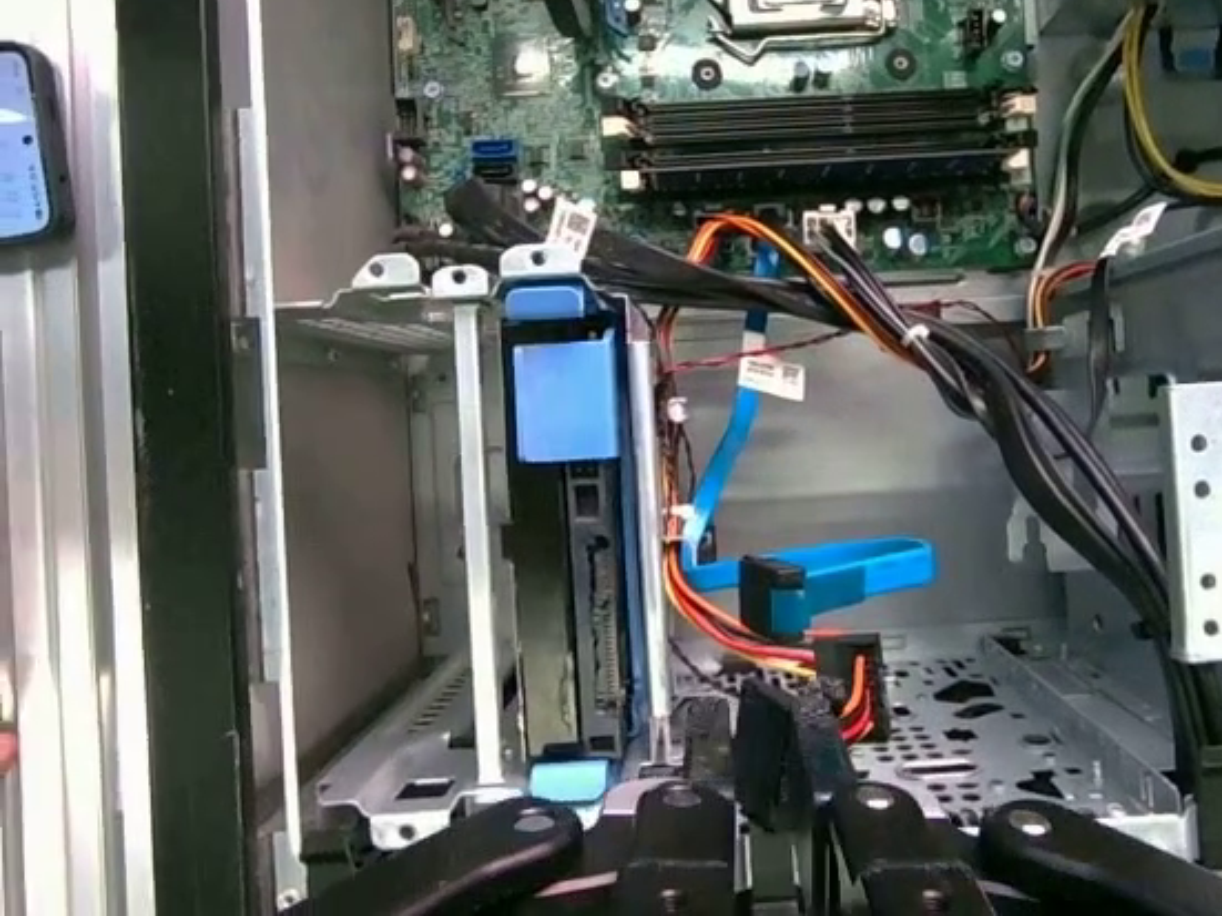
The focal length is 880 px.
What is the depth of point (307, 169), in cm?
25.4
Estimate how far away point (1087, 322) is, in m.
0.296
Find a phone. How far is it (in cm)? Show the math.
Pixel: (36, 207)
Opposite edges: (36, 52), (36, 240)
Size in pixels = 240 − 52 = 188 px
Actual size ≈ 7.4 cm
Depth = focal length × actual size ÷ size in pixels = 880 × 7.4 ÷ 188 = 34.6 cm
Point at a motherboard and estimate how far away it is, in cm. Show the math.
Pixel: (653, 38)
Opposite edges: (395, 60), (1030, 60)
Size in pixels = 1030 − 395 = 635 px
Actual size ≈ 24.2 cm
Depth = focal length × actual size ÷ size in pixels = 880 × 24.2 ÷ 635 = 33.5 cm
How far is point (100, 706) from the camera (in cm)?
34.9
